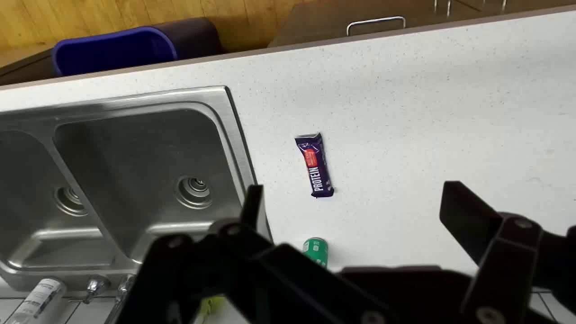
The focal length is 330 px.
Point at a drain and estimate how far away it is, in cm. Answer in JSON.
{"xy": [192, 191], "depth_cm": 92.0}
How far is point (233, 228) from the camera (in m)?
0.113
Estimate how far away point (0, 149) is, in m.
0.808
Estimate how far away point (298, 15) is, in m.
1.055
